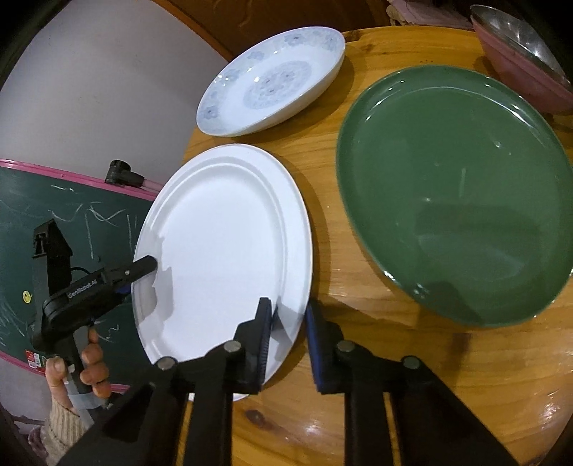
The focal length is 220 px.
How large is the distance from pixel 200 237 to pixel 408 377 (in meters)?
0.188

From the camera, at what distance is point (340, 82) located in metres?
0.158

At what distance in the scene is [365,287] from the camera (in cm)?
12.0

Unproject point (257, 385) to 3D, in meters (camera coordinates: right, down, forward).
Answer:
(-0.011, 0.050, 0.067)

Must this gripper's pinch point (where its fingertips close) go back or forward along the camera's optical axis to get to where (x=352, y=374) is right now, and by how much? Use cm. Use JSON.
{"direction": "back", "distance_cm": 6.5}

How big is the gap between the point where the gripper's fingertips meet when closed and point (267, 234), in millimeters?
54

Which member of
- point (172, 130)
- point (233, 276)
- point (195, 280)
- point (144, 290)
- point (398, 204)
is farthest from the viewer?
point (172, 130)

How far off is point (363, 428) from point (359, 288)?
86 millimetres

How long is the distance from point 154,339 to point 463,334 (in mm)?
259

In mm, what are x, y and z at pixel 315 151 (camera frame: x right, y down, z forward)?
(22, -73, 155)

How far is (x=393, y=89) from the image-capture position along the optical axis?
11.7cm

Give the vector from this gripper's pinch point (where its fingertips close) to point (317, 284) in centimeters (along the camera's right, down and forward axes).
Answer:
(1.8, -1.4, 0.5)

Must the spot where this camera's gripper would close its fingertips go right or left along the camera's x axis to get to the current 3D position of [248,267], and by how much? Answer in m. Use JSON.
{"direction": "left", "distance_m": 0.029}

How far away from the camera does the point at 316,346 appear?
0.279 feet

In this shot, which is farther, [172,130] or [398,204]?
[172,130]

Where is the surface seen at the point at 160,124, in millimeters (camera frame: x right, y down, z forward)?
(-522, -503, 689)

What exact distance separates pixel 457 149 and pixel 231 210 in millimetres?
175

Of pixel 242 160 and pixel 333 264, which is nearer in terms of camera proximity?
pixel 333 264

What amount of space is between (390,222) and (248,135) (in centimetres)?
16.0

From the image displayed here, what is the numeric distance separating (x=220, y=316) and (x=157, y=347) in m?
0.094

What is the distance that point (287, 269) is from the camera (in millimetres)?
128

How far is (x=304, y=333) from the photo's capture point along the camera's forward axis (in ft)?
0.431

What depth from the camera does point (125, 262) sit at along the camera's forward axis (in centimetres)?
40.3

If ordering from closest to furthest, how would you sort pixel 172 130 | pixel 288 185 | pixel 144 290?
pixel 288 185 < pixel 144 290 < pixel 172 130

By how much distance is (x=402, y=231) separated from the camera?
0.109 m

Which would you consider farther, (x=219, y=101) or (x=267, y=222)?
(x=219, y=101)

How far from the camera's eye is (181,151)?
81.0 centimetres
